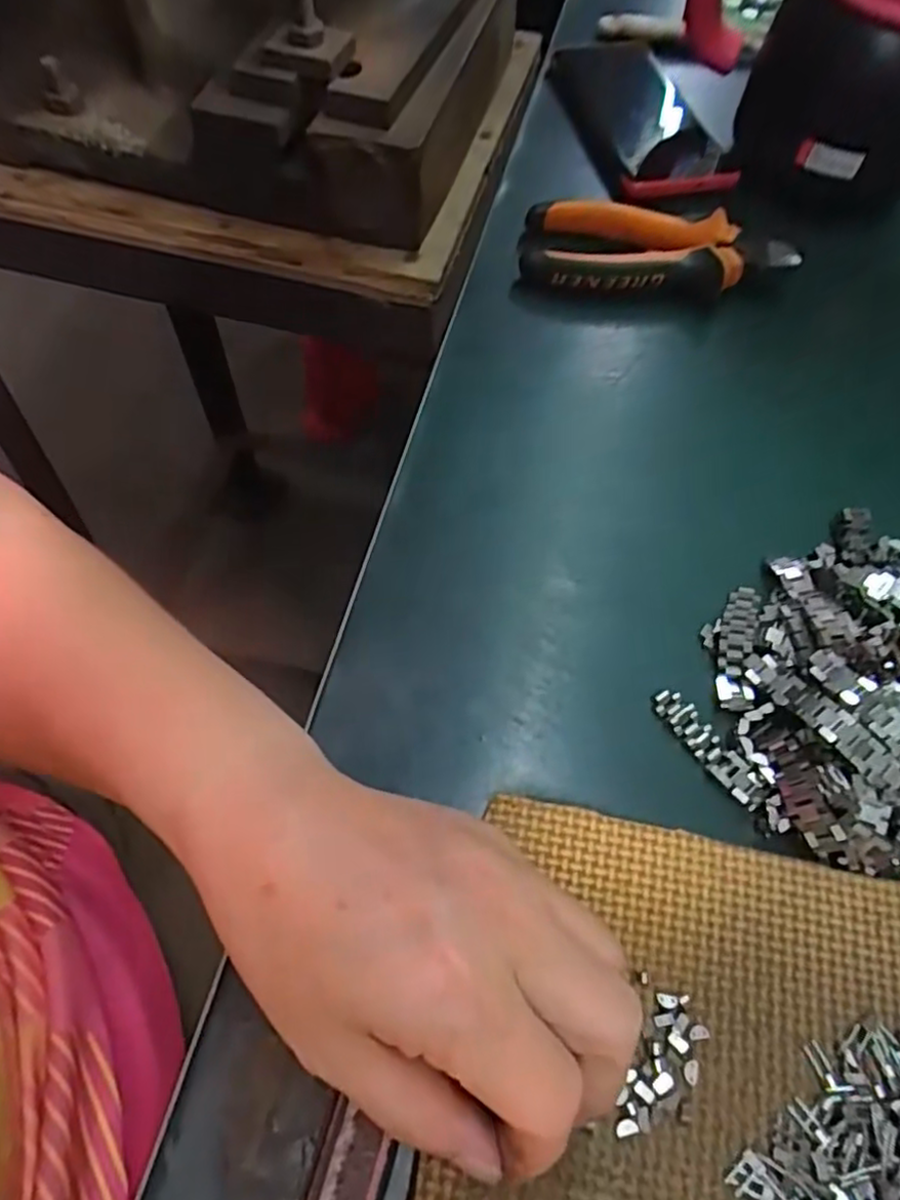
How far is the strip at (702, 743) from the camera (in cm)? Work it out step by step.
Endpoints: (657, 693), (762, 803)
Real span ≈ 5.9 cm
Span in pixels = √((762 − 657)² + (803 − 693)²) = 152 px
Focal length ≈ 700 px
Distance = focal length × real span ÷ span in pixels = 700 × 5.9 ÷ 152 = 27.2 cm
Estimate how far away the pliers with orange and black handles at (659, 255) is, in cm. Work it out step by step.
Endpoints: (518, 244), (802, 258)
Real span ≈ 15.9 cm
Span in pixels = √((802 − 518)² + (258 − 244)²) = 284 px
Distance = focal length × real span ÷ span in pixels = 700 × 15.9 ÷ 284 = 39.2 cm
